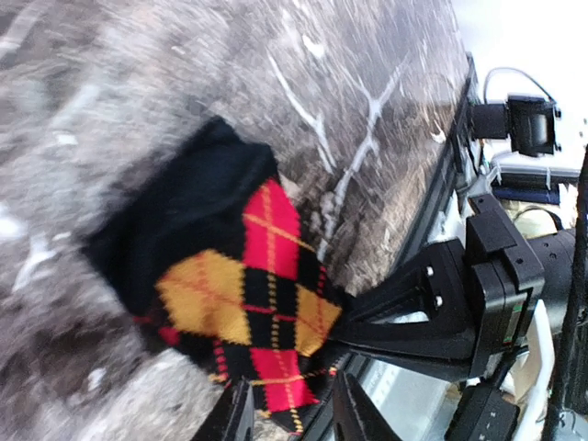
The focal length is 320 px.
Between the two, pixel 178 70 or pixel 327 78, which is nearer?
pixel 178 70

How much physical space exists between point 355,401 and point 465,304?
0.08 meters

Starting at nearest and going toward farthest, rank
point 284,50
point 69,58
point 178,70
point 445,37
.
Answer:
point 69,58 → point 178,70 → point 284,50 → point 445,37

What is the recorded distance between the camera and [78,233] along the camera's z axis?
8.2 cm

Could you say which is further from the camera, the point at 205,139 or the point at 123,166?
the point at 205,139

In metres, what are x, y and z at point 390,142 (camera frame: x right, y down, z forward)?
(0.078, -0.059, 0.223)

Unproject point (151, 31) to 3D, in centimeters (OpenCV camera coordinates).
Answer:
(-4.7, -6.6, 8.9)

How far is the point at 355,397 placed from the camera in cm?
7.1

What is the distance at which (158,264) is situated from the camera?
0.311ft

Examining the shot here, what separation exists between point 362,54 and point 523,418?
0.713 ft

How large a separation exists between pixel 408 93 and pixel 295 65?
15.0 cm

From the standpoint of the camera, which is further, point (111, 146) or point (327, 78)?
point (327, 78)

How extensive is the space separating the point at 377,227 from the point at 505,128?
31.6 cm

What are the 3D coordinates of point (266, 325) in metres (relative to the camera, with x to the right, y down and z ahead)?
(-0.008, 0.045, 0.132)

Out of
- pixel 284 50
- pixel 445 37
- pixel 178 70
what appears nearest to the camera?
pixel 178 70

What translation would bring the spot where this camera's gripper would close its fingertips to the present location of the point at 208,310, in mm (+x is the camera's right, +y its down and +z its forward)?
(-30, -20, 18)

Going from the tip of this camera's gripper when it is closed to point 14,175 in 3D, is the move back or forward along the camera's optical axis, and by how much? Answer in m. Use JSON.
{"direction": "back", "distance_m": 0.025}

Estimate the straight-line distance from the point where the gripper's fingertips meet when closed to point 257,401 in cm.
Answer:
4.6

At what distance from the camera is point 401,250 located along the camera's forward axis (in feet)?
0.85

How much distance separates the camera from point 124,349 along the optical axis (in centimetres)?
9.5

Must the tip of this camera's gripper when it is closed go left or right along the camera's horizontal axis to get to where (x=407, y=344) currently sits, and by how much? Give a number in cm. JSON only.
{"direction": "right", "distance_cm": 5.3}

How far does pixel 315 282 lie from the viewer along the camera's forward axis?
152 mm

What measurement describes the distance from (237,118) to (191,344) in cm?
9.0

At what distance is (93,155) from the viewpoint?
8.3 centimetres

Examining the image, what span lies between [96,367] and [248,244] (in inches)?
2.86

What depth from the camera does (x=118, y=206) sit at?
91mm

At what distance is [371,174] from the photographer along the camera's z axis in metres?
0.21
